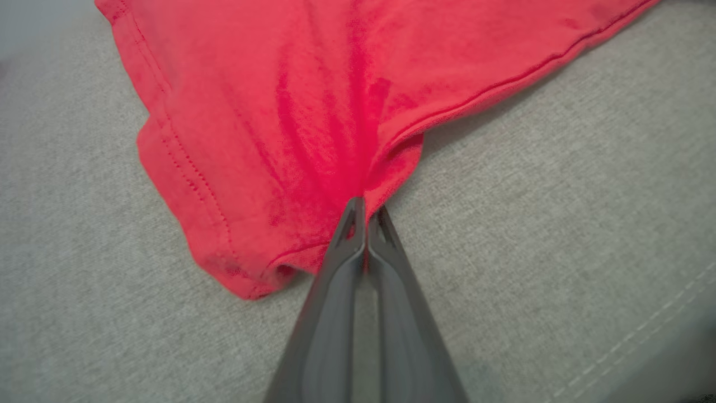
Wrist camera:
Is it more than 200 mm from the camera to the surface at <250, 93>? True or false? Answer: false
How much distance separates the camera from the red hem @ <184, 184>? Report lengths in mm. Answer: 97
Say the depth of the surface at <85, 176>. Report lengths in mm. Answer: 122
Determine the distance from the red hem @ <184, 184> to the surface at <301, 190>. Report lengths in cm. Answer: 4.1
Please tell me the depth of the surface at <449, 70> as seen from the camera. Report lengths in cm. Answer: 10.7
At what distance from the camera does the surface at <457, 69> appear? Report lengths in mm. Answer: 108
